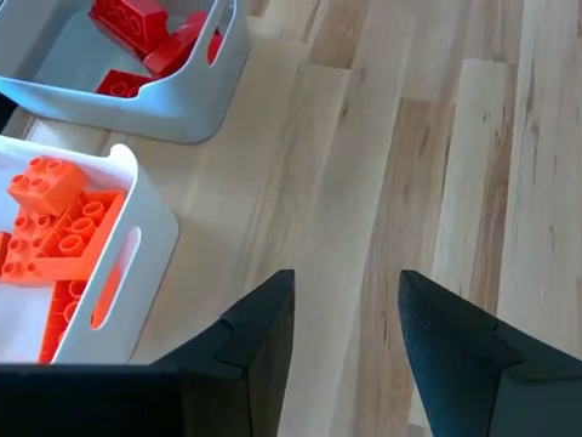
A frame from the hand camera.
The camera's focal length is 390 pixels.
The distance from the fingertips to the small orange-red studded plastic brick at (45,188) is 0.228 metres.
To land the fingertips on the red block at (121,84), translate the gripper 0.163 metres left, 0.052 metres up and 0.226 metres forward.
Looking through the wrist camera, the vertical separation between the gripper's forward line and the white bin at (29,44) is 0.084 metres up.
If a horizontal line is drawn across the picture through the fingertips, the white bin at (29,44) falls above it.
